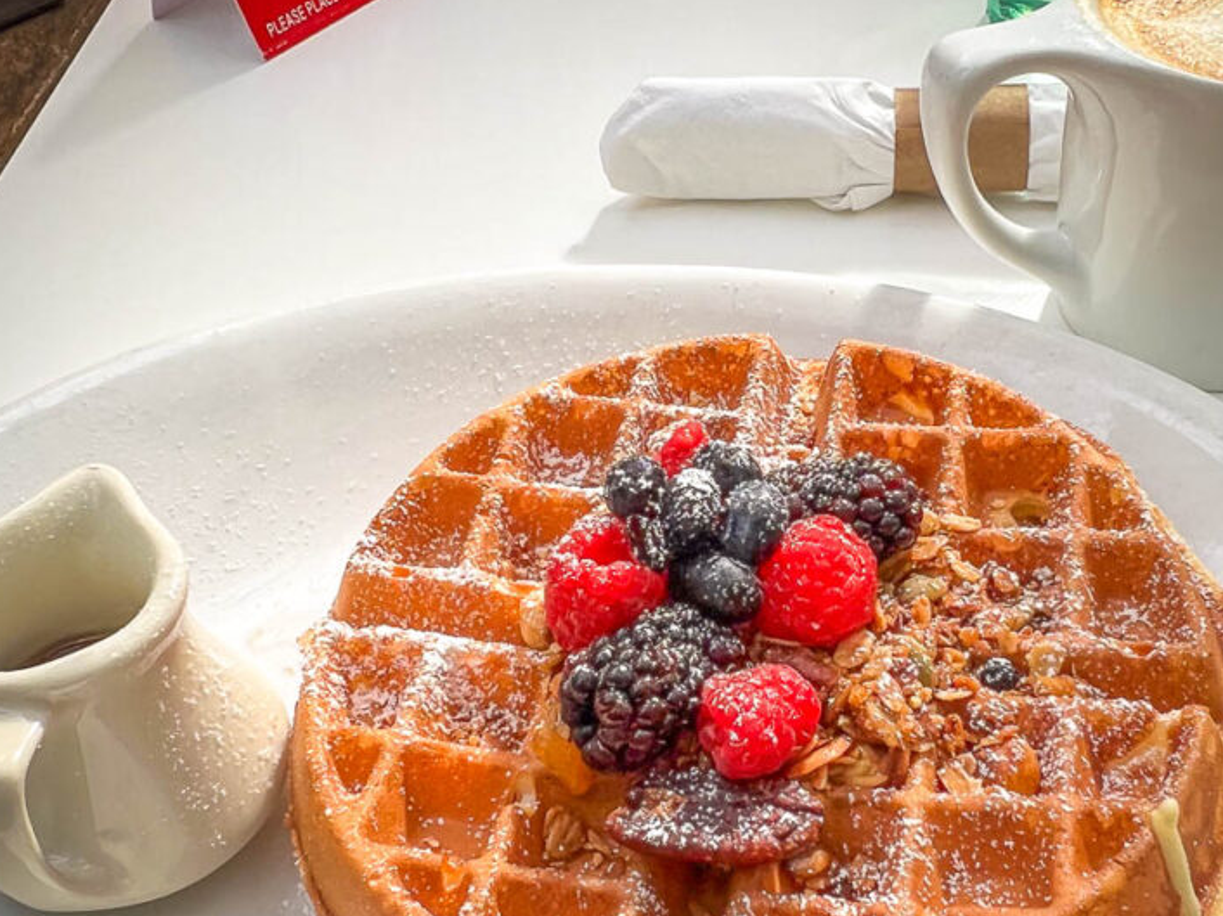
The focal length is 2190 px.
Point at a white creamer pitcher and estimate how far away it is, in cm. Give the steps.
Position in the image: (94, 703)
Edges: (26, 504), (153, 899)
Span in pixels = √((153 − 26)² + (899 − 504)²) = 415 px
Physical span ≈ 7.4 cm
Depth = focal length × physical span / span in pixels = 2190 × 7.4 / 415 = 39.1 cm
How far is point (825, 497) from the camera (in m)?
0.412
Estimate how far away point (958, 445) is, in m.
0.448
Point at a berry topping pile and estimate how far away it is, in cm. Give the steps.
Position in the image: (700, 625)
Edges: (650, 852), (757, 459)
Span in pixels = √((757 − 650)² + (852 − 459)²) = 407 px
Physical span ≈ 7.3 cm
Depth = focal length × physical span / span in pixels = 2190 × 7.3 / 407 = 39.3 cm
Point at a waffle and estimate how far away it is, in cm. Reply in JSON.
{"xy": [892, 861], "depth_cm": 38.1}
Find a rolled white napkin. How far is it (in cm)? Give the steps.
Position in the image: (785, 137)
Edges: (601, 137), (1059, 137)
Span in pixels = 1059 − 601 = 458 px
Physical span ≈ 11.9 cm
Depth = focal length × physical span / span in pixels = 2190 × 11.9 / 458 = 56.9 cm
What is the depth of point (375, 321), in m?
0.506
